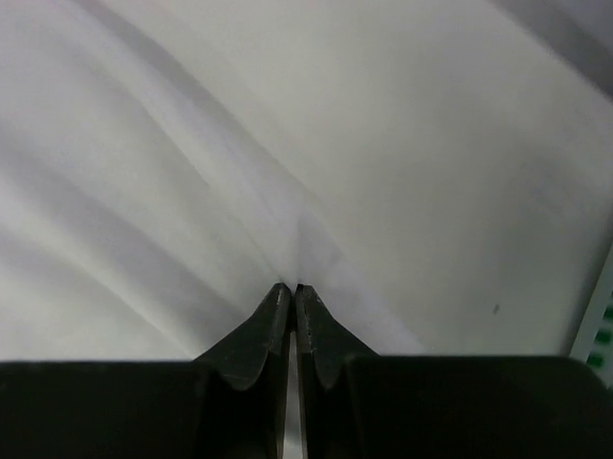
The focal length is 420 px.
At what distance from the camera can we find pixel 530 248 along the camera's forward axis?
191 millimetres

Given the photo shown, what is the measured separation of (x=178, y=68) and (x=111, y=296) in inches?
3.08

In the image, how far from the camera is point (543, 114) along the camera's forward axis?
0.191 m

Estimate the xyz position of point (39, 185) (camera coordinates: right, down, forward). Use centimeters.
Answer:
(-8.3, -1.4, 12.7)

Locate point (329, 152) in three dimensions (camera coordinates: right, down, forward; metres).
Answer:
(0.008, -0.028, 0.155)

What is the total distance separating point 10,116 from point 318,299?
10.8 centimetres

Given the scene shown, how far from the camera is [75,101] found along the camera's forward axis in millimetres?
127

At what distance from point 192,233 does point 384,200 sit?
74mm

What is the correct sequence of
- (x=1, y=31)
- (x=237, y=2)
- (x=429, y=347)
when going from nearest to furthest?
(x=1, y=31) → (x=237, y=2) → (x=429, y=347)

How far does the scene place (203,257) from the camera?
14.4 cm

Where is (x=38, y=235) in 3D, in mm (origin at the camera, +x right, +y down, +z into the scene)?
(-84, 2, 127)

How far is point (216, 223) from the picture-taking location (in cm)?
14.4

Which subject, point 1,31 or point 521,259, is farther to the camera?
point 521,259

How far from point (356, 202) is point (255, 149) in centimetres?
4.3

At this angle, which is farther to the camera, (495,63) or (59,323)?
(495,63)

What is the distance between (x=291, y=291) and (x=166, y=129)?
0.070m

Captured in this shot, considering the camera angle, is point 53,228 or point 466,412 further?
point 53,228

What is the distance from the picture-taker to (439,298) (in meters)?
0.176

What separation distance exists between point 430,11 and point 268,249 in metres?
0.115

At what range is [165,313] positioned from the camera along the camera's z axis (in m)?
0.142

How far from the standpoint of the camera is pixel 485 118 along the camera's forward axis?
0.589 ft

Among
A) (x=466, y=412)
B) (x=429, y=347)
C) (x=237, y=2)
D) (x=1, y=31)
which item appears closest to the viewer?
(x=466, y=412)

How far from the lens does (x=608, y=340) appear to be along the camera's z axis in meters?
0.174
